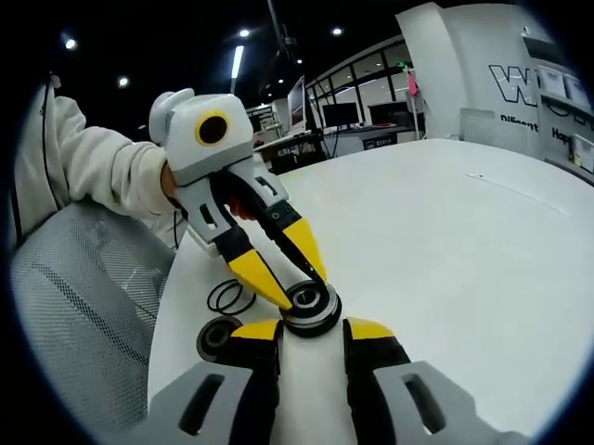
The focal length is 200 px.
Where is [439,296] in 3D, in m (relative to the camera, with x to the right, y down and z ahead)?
(0.100, 0.051, 0.115)

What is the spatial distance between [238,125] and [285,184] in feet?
1.161

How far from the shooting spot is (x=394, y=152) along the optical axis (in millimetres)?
579

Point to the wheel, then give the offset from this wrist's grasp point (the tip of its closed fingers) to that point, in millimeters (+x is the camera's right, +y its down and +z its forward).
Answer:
(308,309), offset (-2, -10, -8)

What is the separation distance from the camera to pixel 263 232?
27.8 centimetres

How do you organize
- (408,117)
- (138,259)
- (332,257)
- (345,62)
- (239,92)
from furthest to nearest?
1. (239,92)
2. (345,62)
3. (408,117)
4. (138,259)
5. (332,257)

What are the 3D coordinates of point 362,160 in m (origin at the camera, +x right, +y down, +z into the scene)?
(0.170, -0.198, 0.542)

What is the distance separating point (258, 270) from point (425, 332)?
0.117m

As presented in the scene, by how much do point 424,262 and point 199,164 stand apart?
205mm

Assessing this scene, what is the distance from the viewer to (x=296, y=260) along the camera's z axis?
140 millimetres

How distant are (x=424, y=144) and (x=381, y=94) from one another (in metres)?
3.358

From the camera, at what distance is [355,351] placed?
2.58 inches

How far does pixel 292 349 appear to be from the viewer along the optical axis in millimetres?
113

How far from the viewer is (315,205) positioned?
1.044 ft

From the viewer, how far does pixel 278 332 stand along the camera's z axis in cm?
9.1

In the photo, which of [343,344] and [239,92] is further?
[239,92]

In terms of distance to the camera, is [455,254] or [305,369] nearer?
[305,369]

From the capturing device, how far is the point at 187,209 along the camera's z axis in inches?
5.19
